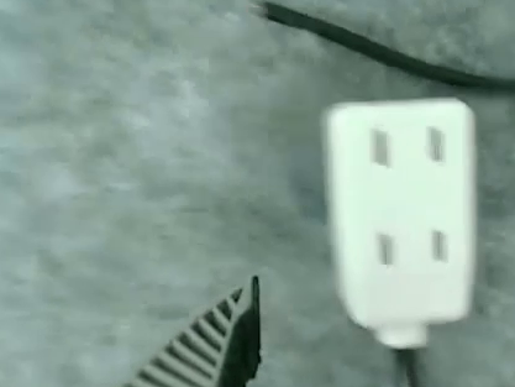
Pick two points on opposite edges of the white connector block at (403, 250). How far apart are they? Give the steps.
True size ≈ 5.9 cm
Edges: (397, 102), (408, 348)
Size in the image = √((408 − 397)² + (348 − 102)²) = 246 px
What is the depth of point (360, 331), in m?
0.15
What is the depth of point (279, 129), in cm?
13.4
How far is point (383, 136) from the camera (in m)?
0.12
